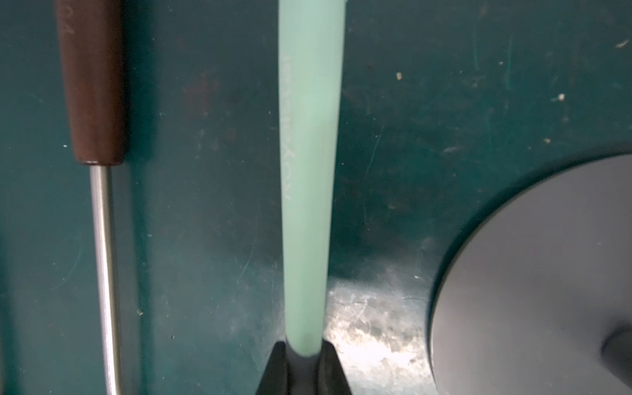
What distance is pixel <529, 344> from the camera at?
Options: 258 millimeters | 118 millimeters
118 millimeters
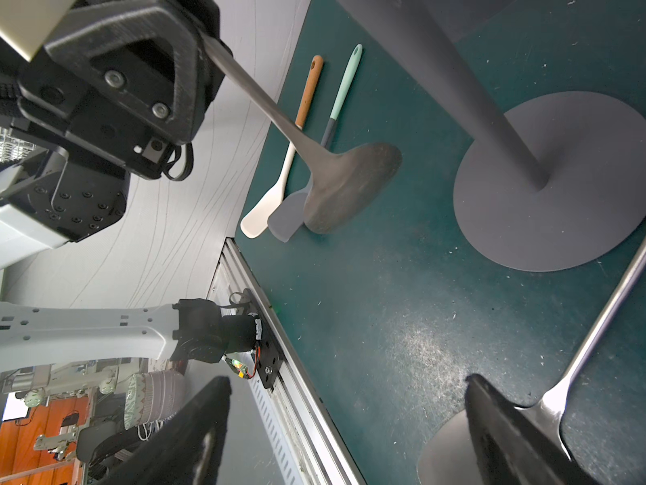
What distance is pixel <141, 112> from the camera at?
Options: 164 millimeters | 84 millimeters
164 millimeters
